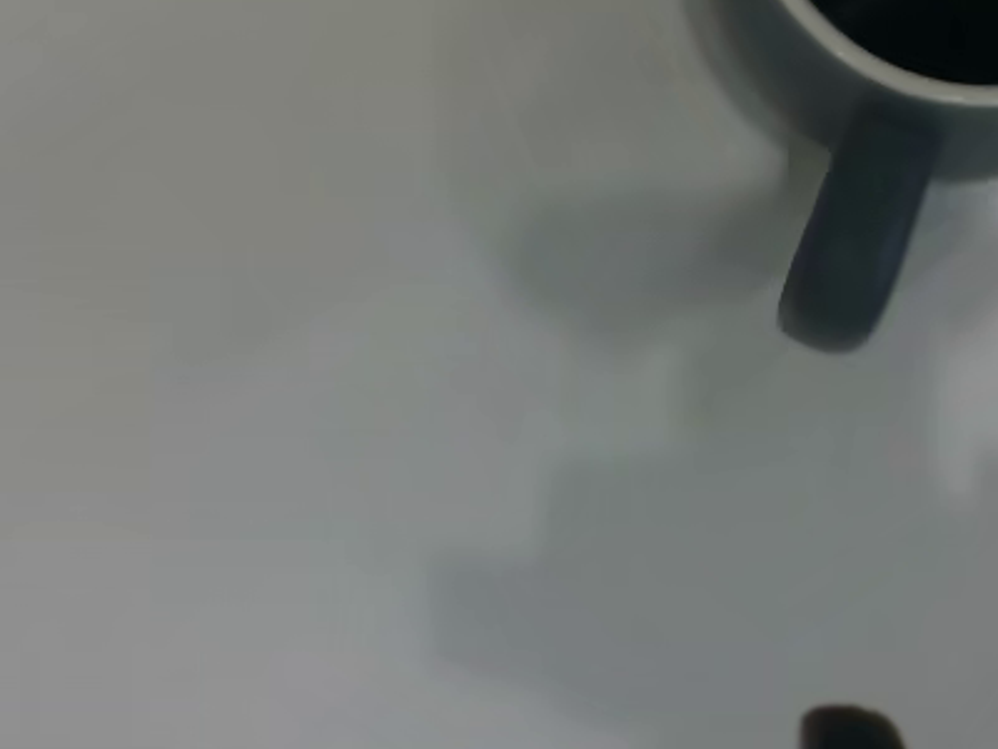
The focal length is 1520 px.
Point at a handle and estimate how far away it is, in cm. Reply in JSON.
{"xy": [869, 200], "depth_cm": 22.6}
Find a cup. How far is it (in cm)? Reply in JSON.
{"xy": [904, 128], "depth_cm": 22.6}
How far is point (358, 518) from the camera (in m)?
0.338
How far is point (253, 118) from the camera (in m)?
0.334
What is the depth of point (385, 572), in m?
0.338
